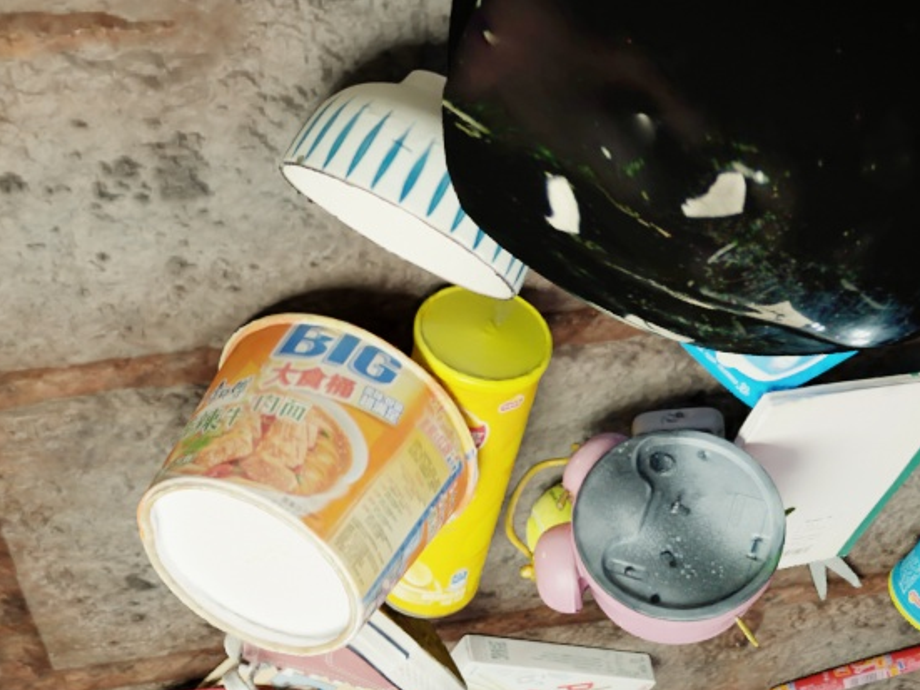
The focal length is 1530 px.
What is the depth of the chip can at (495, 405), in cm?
85.4
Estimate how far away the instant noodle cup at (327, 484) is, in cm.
77.0
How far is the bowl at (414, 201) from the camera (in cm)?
67.2
